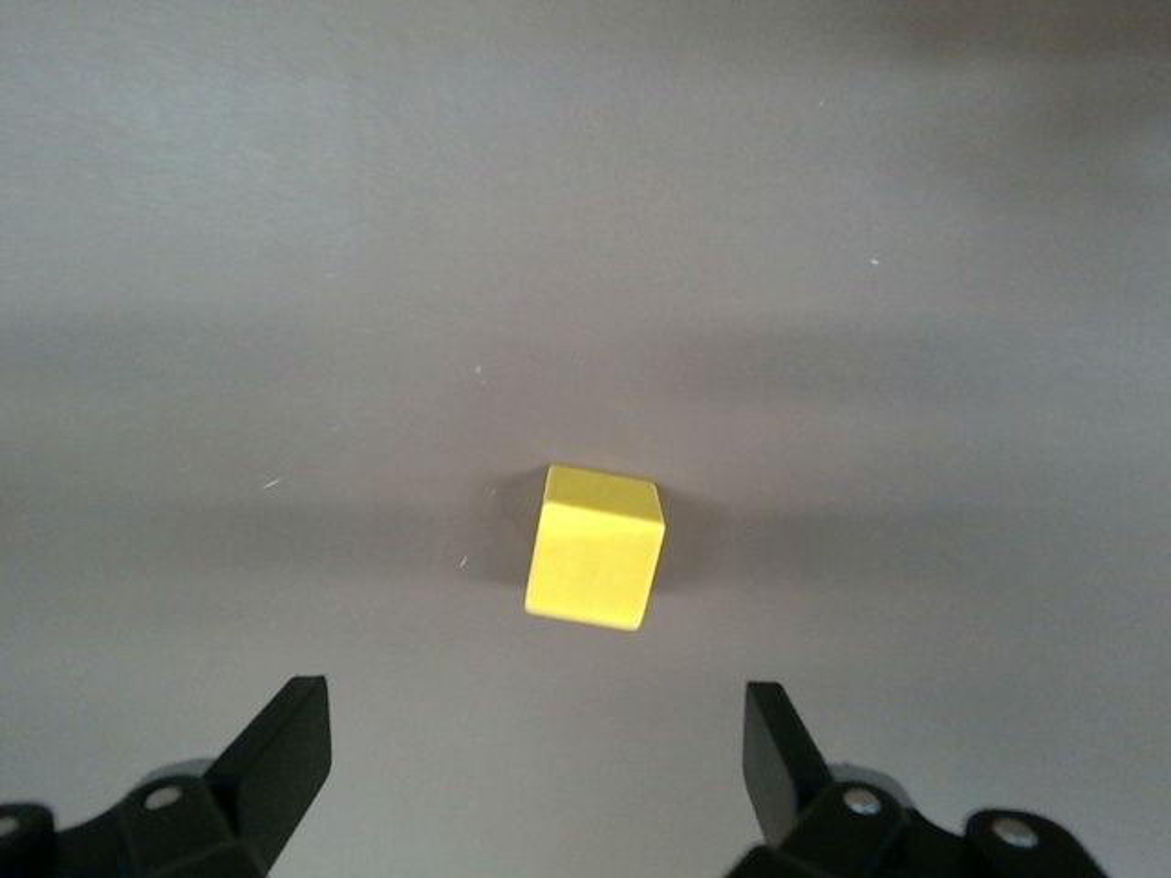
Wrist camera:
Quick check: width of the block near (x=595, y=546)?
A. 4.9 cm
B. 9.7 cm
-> A. 4.9 cm
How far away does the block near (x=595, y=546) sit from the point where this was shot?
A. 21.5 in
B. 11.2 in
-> B. 11.2 in
